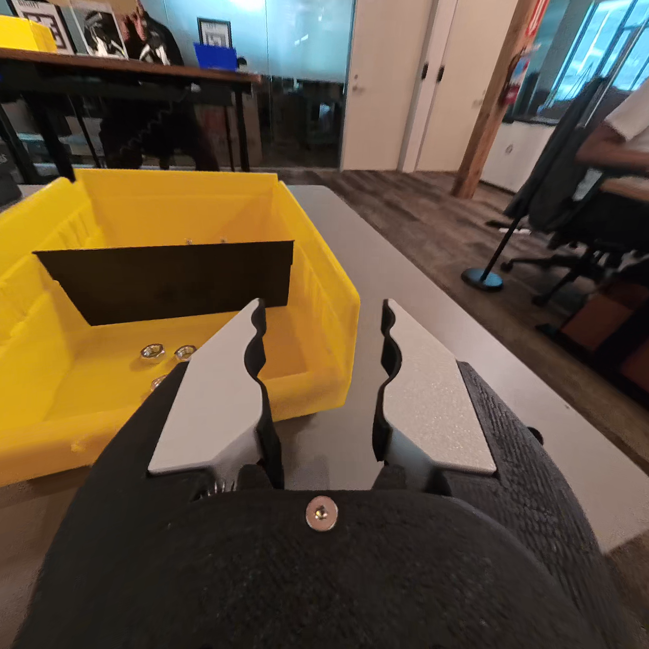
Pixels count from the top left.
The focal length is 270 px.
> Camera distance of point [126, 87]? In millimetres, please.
1229 millimetres.
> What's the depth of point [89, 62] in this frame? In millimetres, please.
1136 millimetres.
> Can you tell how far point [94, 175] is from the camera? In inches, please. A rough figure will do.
11 inches.
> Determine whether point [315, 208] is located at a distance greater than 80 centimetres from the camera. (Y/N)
N.
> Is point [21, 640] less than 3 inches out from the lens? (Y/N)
Y.
